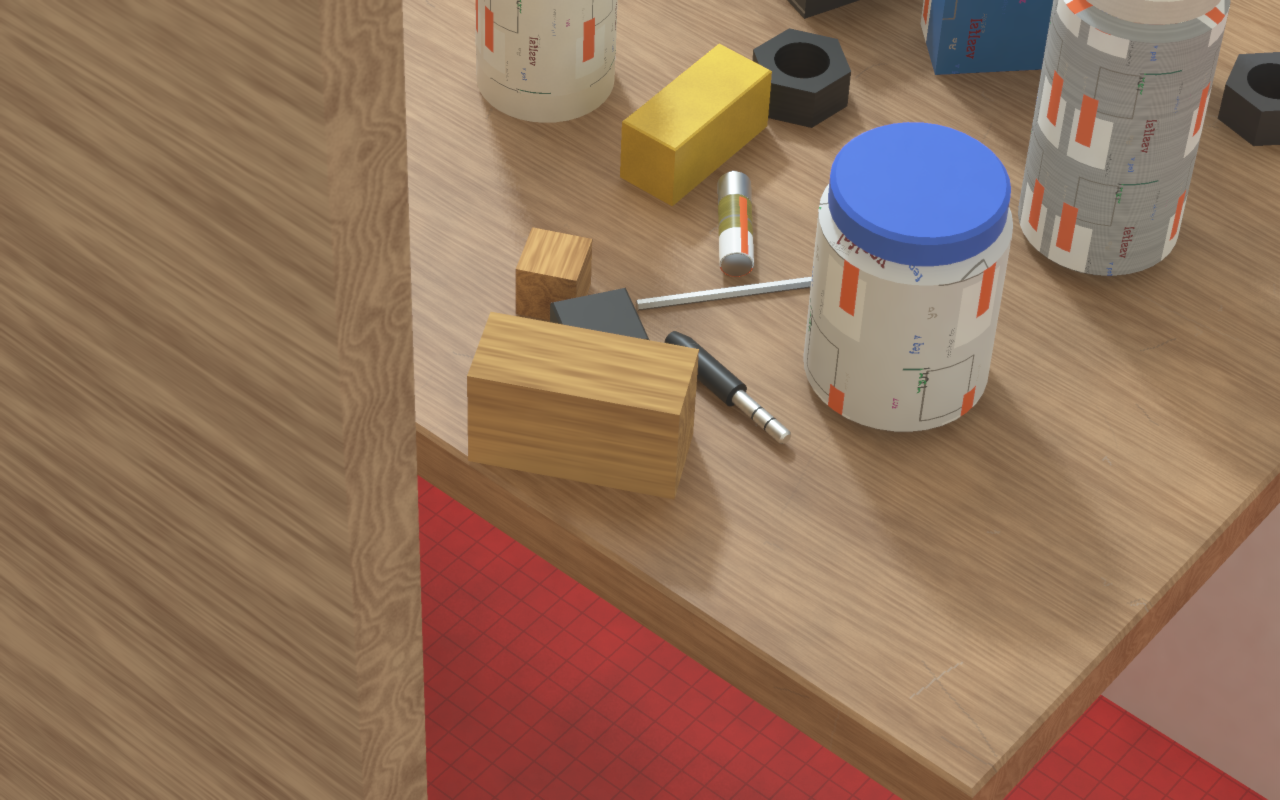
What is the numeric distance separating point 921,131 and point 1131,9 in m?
0.093

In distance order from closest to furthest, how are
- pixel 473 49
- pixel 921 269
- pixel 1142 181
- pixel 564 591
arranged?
pixel 921 269, pixel 1142 181, pixel 473 49, pixel 564 591

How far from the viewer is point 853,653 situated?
110.6 cm

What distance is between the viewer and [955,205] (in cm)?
111.9

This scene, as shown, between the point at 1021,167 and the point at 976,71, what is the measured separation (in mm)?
63

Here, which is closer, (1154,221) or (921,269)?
(921,269)

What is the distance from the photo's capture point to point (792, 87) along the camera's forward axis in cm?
129.4

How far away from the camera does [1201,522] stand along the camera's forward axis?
115.6 centimetres

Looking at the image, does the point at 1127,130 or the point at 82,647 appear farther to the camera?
the point at 1127,130

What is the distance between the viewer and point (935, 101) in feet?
4.339

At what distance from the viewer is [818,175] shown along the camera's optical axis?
4.221ft

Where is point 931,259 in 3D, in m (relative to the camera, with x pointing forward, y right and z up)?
(1.112, 0.108, 0.052)

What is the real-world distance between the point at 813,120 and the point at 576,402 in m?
0.237

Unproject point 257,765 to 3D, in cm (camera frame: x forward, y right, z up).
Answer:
(68.2, -8.7, -8.3)

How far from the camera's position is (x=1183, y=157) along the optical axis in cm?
120.6

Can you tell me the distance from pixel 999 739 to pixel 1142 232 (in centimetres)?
25.2

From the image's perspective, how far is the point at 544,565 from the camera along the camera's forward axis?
2292mm
